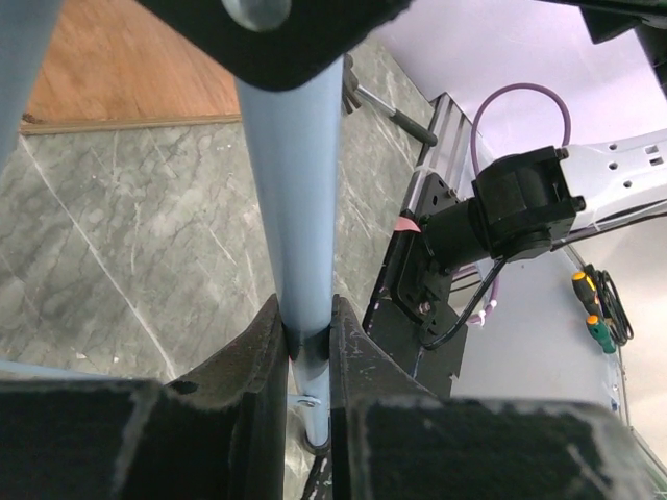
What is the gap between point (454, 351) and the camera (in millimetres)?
452

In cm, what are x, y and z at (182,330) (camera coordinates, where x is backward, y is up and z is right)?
(-27.2, -4.9, -9.1)

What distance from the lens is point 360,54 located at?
0.532m

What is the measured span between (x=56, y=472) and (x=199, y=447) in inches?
0.77

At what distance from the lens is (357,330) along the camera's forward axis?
110 millimetres

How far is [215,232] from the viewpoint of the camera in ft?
1.022

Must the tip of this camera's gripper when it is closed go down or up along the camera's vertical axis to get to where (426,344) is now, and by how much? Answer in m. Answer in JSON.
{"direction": "down", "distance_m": 0.070}

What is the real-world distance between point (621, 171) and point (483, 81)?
1.062 feet

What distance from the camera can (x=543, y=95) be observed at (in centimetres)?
62.3

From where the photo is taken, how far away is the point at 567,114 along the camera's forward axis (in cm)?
62.8

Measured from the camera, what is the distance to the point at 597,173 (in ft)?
1.206

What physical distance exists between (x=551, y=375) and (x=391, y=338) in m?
0.326

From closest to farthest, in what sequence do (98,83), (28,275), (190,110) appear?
(28,275) < (98,83) < (190,110)

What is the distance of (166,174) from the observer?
301 mm

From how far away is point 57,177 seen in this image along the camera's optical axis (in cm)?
25.2

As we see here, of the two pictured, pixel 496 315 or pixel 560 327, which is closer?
pixel 496 315

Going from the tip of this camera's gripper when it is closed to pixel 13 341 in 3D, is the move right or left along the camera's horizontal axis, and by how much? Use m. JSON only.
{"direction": "left", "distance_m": 0.147}

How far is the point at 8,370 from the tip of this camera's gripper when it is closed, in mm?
162

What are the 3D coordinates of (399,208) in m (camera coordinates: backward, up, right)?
(-0.480, 0.044, 0.070)

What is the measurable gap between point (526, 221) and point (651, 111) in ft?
1.229

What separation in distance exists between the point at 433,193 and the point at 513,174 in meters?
0.134

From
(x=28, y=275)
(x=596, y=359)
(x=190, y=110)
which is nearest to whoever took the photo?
(x=28, y=275)

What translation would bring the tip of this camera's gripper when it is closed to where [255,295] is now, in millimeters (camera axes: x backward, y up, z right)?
(-168, -14, -48)

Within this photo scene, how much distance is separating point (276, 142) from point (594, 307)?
820 mm

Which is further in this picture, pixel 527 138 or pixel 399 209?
pixel 527 138

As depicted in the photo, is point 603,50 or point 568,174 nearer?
point 568,174

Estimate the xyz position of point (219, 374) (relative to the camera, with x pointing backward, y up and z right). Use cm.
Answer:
(-8.1, -2.3, -2.1)
